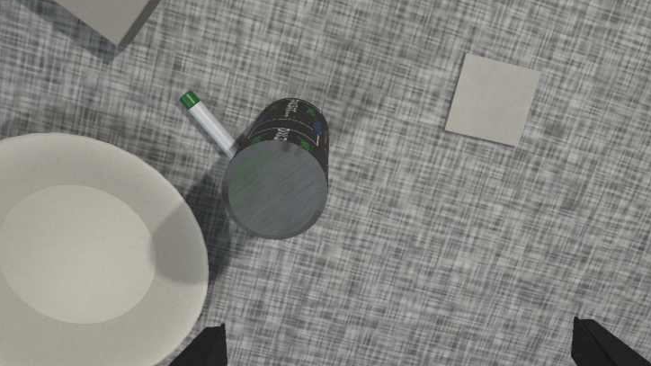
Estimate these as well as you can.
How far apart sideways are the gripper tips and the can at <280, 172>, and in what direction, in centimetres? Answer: left: 4.9
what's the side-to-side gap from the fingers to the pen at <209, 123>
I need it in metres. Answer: left: 0.114
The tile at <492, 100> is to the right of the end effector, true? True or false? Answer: true
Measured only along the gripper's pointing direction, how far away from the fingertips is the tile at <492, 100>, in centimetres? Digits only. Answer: 28.1
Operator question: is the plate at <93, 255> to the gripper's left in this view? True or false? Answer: true
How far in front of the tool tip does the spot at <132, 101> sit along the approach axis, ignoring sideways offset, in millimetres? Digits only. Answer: 273
